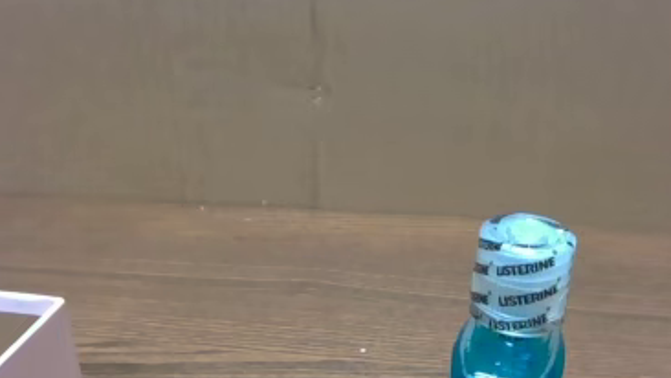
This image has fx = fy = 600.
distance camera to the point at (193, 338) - 42.7cm
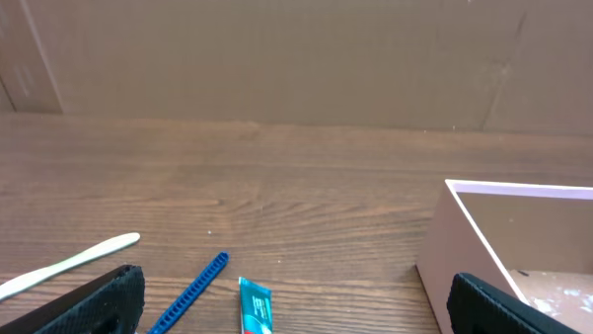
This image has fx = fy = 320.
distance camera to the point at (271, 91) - 57.9cm
